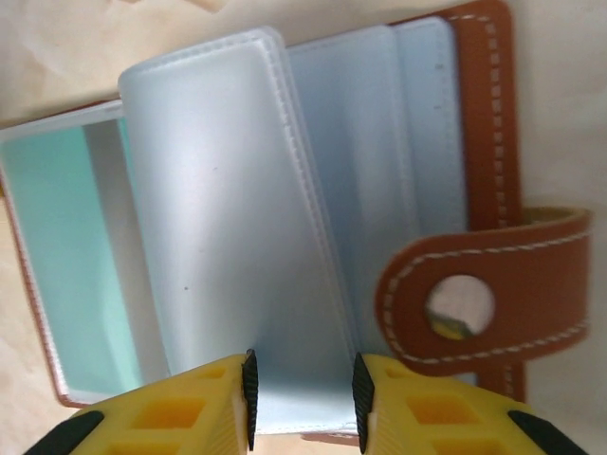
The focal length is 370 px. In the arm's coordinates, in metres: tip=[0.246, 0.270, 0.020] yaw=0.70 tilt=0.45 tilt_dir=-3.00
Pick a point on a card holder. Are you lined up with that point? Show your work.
Card holder: pixel (484, 114)
Spot straight below the gripper: (306, 372)
Gap right in the image ≈ 0.036 m
Gap up in the image ≈ 0.061 m
Image right, in the arm's axes = (cos(yaw), sin(yaw)) = (cos(0.70), sin(0.70)) = (0.765, 0.644)
Image up, in the arm's axes = (-sin(yaw), cos(yaw)) = (-0.644, 0.765)
Move = gap right * image right + gap up * image up = 0.036 * (0.765, 0.644) + 0.061 * (-0.644, 0.765) = (-0.012, 0.070) m
Target = tip + move = (0.246, 0.270) + (-0.012, 0.070) = (0.234, 0.340) m
Distance to move = sqrt((-0.012)^2 + 0.070^2) = 0.071 m
Lined up (within 0.02 m)? 0.071 >= 0.02, so no
